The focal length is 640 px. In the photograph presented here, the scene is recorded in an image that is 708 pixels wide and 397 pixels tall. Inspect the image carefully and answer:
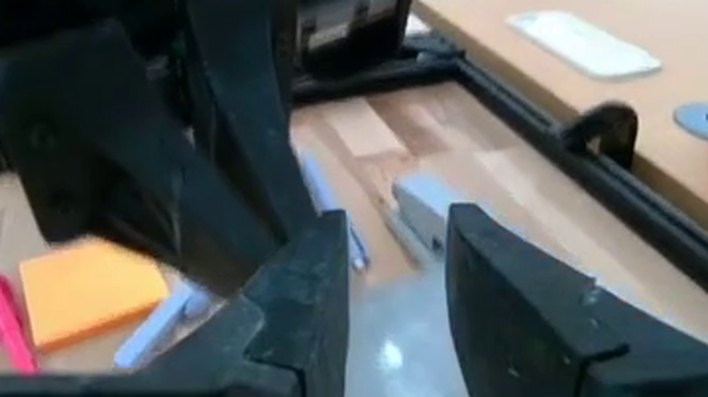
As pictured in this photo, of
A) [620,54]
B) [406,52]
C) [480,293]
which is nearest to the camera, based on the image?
[480,293]

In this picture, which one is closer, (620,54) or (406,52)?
(406,52)

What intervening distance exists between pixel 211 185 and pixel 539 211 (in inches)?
14.15

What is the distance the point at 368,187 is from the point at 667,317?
0.206 meters

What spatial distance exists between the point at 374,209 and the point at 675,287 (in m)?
0.191

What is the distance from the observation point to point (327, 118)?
1.812ft

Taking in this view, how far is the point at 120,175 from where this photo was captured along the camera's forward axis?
0.146 metres

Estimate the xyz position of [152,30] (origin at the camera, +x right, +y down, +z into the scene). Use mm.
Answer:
(-49, -41, 151)

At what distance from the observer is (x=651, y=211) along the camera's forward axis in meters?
0.421

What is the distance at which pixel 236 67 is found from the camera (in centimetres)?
14.1

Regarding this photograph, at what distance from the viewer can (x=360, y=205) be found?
1.489 feet

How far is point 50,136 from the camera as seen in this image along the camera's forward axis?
129 mm

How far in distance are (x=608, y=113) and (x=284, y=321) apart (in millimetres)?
469

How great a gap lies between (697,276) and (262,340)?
1.275 feet

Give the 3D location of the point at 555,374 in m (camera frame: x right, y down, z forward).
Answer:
(0.020, 0.017, 0.067)

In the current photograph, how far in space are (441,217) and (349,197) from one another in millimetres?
101

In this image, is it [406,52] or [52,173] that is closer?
[52,173]

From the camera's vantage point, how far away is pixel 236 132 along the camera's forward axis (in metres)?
0.135

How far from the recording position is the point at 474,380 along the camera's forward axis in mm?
93

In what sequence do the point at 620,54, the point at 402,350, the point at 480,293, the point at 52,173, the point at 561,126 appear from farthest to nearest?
the point at 620,54
the point at 561,126
the point at 402,350
the point at 52,173
the point at 480,293

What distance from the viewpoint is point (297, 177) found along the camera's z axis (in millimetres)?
134

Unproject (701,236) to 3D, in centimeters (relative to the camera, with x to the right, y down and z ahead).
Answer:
(21.0, 2.2, 39.9)

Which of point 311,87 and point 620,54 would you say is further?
point 620,54
